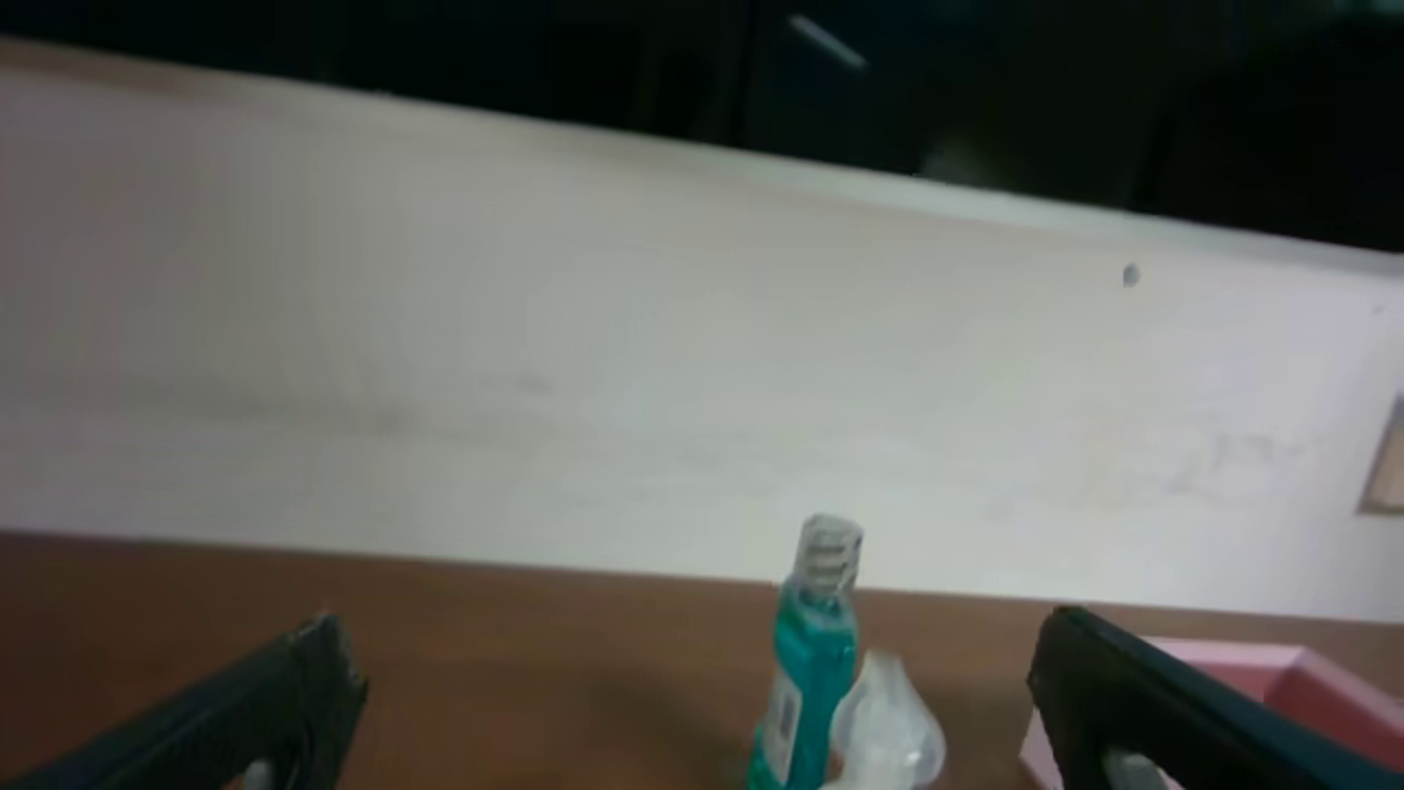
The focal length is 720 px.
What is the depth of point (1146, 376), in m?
0.68
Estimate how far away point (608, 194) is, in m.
0.58
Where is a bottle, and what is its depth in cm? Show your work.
Pixel: (889, 738)
Endpoints: (834, 720), (935, 720)
Apparent size = 935 - 834 = 101 px
True size ~ 3.3 cm
Depth = focal length * true size / apparent size = 720 * 3.3 / 101 = 23.5 cm
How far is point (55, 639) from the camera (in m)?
0.46
